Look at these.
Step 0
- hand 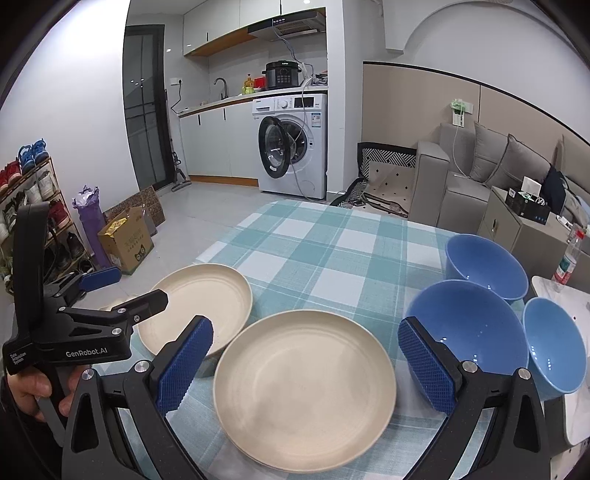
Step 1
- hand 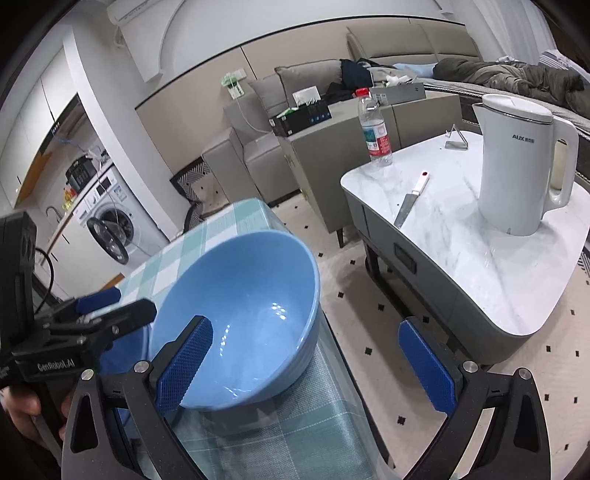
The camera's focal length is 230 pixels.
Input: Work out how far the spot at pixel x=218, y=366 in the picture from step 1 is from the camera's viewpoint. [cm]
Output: 19.1 cm from the camera.
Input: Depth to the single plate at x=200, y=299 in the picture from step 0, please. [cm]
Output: Its depth is about 34.7 cm.
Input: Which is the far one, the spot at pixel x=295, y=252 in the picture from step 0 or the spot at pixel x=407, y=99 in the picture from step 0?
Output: the spot at pixel x=407, y=99 in the picture from step 0
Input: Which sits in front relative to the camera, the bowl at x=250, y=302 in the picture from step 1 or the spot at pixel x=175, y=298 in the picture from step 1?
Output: The spot at pixel x=175, y=298 in the picture from step 1.
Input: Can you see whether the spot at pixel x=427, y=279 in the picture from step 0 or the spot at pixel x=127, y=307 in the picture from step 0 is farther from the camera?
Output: Farther: the spot at pixel x=427, y=279 in the picture from step 0
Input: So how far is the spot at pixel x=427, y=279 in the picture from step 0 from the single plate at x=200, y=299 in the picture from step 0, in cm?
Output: That's roughly 40.6 cm.
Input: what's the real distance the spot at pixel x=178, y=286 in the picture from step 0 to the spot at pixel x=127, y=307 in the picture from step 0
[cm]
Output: About 25.7 cm, straight-line.
